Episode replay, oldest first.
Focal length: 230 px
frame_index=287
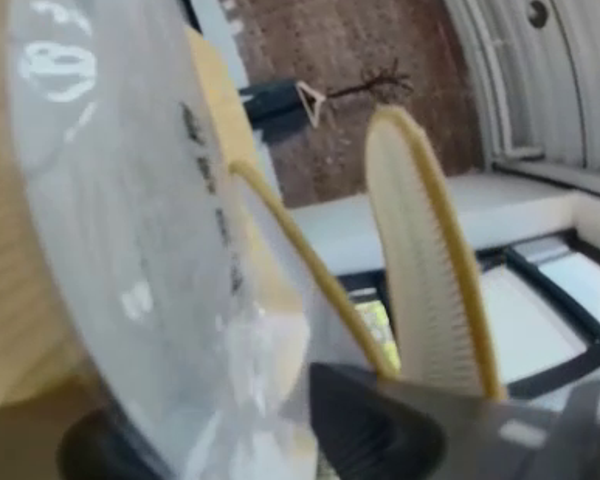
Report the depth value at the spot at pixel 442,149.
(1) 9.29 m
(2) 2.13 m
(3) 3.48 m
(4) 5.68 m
2
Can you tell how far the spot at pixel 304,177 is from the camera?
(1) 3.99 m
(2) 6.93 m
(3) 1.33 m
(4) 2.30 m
4
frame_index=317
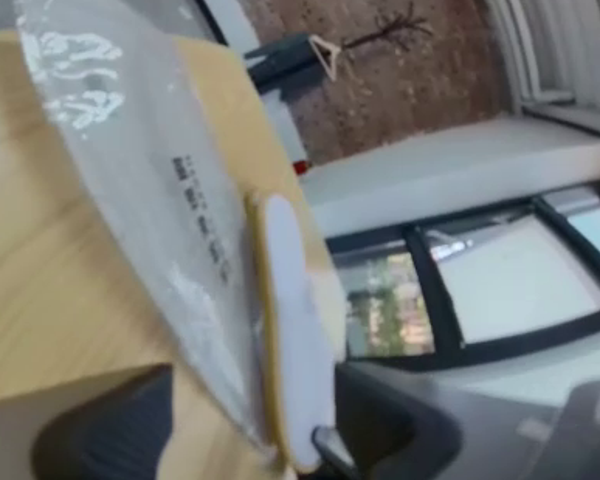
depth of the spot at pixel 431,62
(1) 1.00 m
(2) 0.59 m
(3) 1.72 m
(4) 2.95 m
3
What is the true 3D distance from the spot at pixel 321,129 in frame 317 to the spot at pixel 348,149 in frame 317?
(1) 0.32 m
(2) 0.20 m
1
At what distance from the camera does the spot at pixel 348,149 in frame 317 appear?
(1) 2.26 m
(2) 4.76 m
1
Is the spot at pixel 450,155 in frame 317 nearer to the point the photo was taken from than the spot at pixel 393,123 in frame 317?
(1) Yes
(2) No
1
